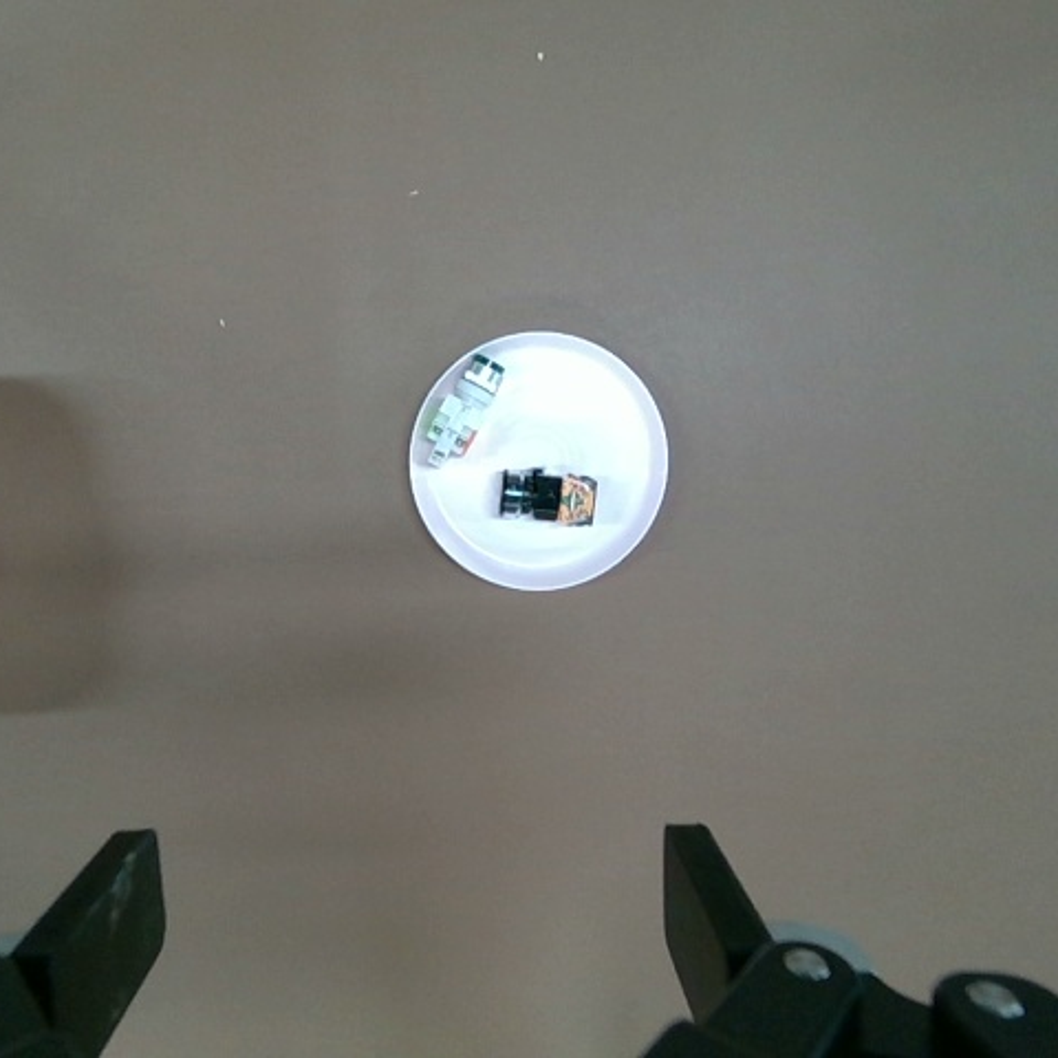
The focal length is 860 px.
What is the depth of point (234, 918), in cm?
67.7
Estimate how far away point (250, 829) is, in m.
0.668
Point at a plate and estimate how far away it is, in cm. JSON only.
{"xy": [574, 413], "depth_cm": 61.9}
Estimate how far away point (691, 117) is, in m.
0.594
